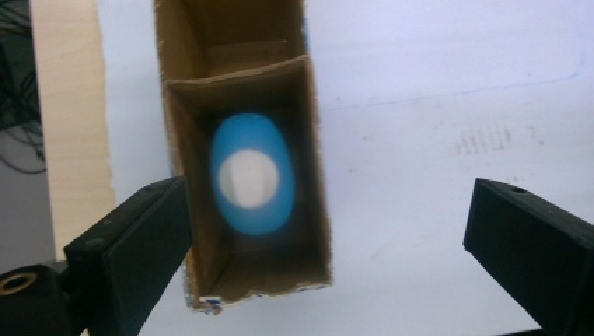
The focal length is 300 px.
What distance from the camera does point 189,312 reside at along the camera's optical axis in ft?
1.13

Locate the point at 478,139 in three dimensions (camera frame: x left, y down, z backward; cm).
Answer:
(-23.1, -3.6, -38.1)

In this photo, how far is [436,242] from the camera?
0.37 meters

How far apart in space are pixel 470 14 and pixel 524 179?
224 mm

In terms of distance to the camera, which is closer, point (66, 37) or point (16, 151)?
point (66, 37)

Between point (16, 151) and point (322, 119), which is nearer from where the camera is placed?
point (322, 119)

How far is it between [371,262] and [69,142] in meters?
0.38

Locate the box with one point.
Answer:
(318, 184)

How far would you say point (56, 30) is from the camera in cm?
35.6

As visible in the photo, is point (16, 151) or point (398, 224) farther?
point (16, 151)

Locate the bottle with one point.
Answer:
(250, 174)

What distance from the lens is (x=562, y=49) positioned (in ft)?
1.30

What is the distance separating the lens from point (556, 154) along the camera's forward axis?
1.268 ft

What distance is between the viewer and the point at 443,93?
0.38 meters

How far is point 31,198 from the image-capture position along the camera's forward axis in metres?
1.08

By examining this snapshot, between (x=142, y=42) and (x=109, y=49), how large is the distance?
39mm

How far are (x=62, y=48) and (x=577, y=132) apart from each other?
2.133 ft

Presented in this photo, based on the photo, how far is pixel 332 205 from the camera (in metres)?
0.36

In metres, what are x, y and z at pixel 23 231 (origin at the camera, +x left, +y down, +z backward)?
(0.967, 0.228, -1.068)
